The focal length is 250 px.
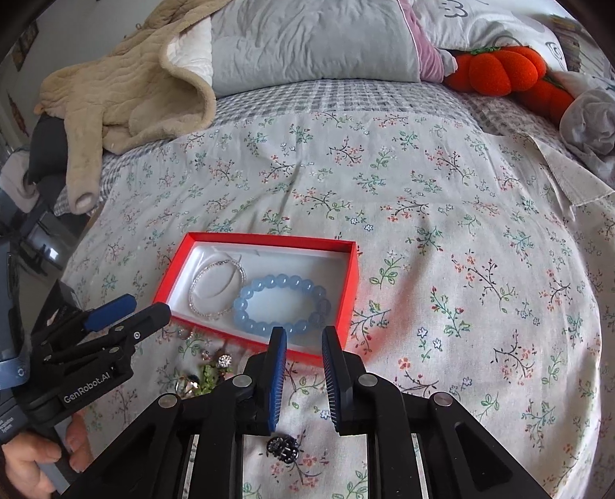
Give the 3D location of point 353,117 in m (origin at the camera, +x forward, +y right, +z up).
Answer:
(0.370, 0.076, 0.225)

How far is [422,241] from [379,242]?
1.87 inches

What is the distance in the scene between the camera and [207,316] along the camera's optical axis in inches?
7.94

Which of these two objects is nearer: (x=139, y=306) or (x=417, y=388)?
(x=417, y=388)

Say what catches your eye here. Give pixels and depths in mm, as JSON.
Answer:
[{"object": "small dark clip", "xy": [283, 449], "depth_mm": 138}]

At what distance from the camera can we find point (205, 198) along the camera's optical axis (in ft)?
1.250

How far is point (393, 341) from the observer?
0.186 m

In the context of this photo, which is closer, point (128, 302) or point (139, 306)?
point (128, 302)

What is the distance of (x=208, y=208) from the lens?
35.7 cm

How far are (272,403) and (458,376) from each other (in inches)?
6.97

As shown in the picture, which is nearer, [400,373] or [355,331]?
[400,373]

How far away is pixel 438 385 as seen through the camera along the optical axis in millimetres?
160

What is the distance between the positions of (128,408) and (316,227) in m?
0.311

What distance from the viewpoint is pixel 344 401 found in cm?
6.6

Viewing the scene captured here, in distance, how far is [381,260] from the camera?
0.239m

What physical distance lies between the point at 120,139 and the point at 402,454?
1.071 metres

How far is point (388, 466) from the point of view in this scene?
0.125 ft

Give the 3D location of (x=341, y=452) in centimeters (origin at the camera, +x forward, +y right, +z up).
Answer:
(14.2, 2.7, -15.6)
